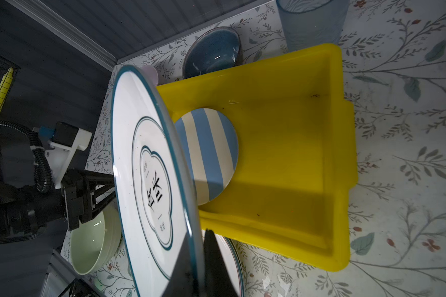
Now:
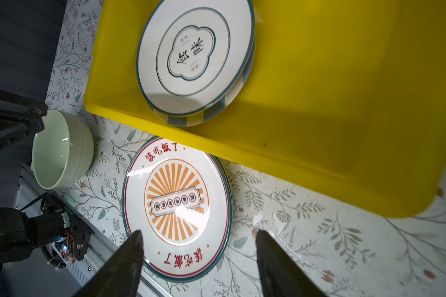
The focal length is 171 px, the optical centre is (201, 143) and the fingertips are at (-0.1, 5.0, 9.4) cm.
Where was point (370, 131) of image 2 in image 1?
[326, 200]
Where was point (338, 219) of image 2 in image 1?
[328, 275]
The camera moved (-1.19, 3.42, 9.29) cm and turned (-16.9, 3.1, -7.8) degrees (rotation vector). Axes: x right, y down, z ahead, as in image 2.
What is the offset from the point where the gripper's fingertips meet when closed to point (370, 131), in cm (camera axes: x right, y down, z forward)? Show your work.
Same point in image 1: (326, 200)
Lens distortion: small
Corrected for the turn = (326, 200) rotated by (16.9, -3.1, 7.8) degrees = (301, 161)
Disparity in x = 301 − 370 = -69 px
Pixels from centre = 301 − 201 = 100 px
Depth = (focal length × move right − pixels from centre × move ahead) ÷ disparity = (171 × (-1.19) − 100 × 9.29) ÷ (-69) = (-203.49 − 929) ÷ (-69) = -1132.49 ÷ (-69) = 16.4 cm
Right of the camera ≈ 16.3 cm
Down from the camera ≈ -1.0 cm
From the fingertips = (right, down, depth) − fingertips = (16.3, -1.0, 16.4) − (-0.1, 5.0, 9.4) = (16.4, -6.0, 7.0) cm
Would closing now pinch that exact spot? no
